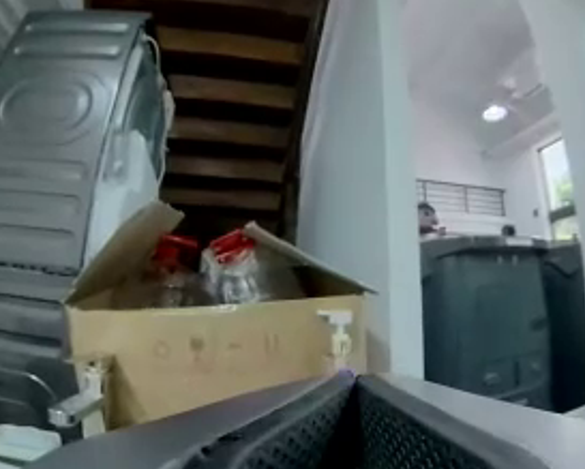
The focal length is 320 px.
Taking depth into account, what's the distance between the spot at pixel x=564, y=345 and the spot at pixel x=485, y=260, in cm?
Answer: 56.1 cm
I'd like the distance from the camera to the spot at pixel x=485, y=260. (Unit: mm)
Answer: 961 mm
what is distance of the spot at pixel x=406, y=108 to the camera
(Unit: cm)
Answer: 91.9 cm
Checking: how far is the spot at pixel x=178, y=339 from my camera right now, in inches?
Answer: 20.5 in
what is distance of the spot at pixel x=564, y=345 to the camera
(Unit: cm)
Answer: 98.5 cm
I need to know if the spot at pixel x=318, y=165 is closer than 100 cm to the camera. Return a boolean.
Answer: false
